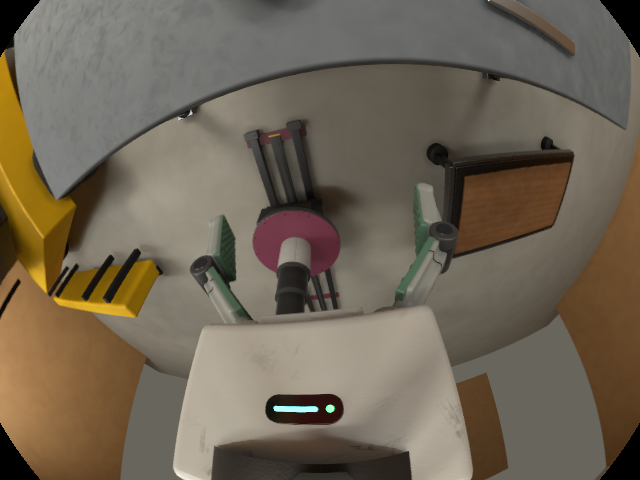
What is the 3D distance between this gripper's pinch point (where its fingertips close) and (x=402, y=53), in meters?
0.248

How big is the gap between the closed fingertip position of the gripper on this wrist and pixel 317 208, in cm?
96.5

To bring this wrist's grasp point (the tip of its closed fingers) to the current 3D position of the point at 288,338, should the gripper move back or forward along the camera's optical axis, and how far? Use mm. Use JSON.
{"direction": "back", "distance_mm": 99}

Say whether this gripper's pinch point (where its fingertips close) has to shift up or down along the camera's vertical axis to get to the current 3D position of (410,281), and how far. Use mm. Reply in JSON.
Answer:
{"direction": "down", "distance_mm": 37}

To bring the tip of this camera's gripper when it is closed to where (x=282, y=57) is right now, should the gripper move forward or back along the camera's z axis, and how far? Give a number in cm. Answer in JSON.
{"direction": "forward", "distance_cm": 5.1}

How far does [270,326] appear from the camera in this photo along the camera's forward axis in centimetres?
6.2

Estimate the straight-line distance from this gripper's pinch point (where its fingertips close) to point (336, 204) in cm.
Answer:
116.5

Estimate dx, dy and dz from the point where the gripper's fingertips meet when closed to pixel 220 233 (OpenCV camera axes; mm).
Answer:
(-64, 17, -22)

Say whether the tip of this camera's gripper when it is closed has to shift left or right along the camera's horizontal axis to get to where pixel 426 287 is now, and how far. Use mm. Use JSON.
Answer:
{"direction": "right", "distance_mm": 46}

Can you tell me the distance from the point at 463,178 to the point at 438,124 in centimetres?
34.5

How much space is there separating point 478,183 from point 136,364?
657.1 cm

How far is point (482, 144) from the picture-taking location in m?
1.011

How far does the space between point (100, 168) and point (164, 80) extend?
64.80 inches

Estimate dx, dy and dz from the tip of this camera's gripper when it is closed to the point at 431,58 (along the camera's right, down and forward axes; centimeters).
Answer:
(15.0, -22.1, 4.2)

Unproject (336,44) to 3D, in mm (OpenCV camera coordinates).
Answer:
(20, -240, 198)

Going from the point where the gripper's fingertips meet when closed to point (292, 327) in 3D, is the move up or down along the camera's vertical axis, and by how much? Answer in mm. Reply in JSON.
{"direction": "down", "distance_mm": 46}

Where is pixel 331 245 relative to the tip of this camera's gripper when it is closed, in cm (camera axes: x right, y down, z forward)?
(6.1, 5.0, 100.5)

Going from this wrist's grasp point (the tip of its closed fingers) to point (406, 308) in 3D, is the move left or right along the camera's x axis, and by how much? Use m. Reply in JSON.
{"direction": "right", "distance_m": 0.026}

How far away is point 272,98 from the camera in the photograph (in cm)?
90.5

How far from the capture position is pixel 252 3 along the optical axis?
15.3 centimetres
